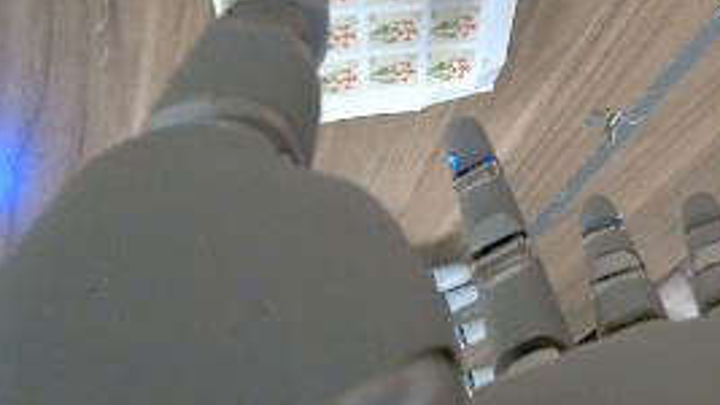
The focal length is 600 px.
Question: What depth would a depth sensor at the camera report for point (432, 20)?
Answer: About 23.4 centimetres

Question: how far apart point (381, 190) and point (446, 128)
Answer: About 5.4 centimetres

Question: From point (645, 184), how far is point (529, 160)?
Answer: About 12.3 centimetres

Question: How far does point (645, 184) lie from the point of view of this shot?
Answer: About 40.0 centimetres

